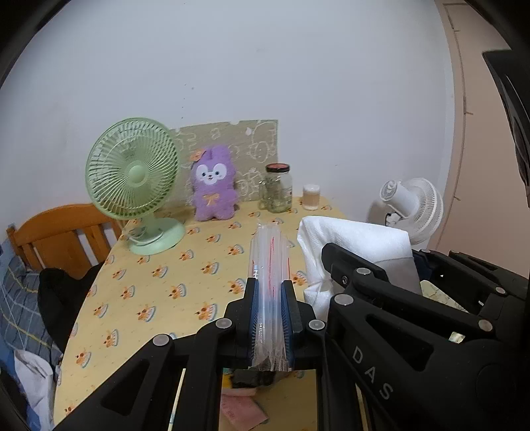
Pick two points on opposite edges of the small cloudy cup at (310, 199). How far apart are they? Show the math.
Physical size ≈ 8.2 cm
Edge pixels: (310, 210), (311, 184)
Size in the image = √((311 − 310)² + (210 − 184)²) = 26 px
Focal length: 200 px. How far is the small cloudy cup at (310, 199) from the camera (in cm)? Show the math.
Distance from the camera = focal length × physical size ÷ size in the image = 200 × 8.2 ÷ 26 = 63.1 cm
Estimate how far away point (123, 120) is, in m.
0.269
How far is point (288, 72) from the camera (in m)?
0.509
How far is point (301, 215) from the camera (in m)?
0.608
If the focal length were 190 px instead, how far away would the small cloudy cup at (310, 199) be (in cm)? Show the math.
Distance from the camera = focal length × physical size ÷ size in the image = 190 × 8.2 ÷ 26 = 59.9 cm
